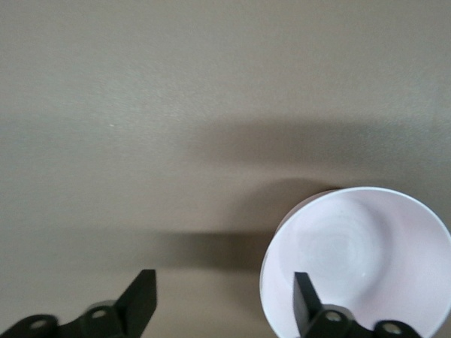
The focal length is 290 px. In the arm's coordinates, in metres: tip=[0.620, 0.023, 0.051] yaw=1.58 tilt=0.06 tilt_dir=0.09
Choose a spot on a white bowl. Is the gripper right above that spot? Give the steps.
White bowl: pixel (378, 255)
Where the gripper would land: (229, 250)
Offset right in the picture ≈ 0.115 m
Offset up in the picture ≈ -0.004 m
Picture right, in the arm's axes = (cos(yaw), sin(yaw)) = (cos(1.58), sin(1.58)) = (-0.009, 1.000)
Picture up, in the arm's axes = (-sin(yaw), cos(yaw)) = (-1.000, -0.009)
Move = offset right * picture right + offset up * picture up = 0.115 * (-0.009, 1.000) + (-0.004) * (-1.000, -0.009) = (0.003, 0.115) m
Goal = tip + move = (0.620, 0.023) + (0.003, 0.115) = (0.623, 0.138) m
Length of the move = sqrt(0.003^2 + 0.115^2) = 0.115 m
Lined up (within 0.02 m)? 0.115 >= 0.02, so no
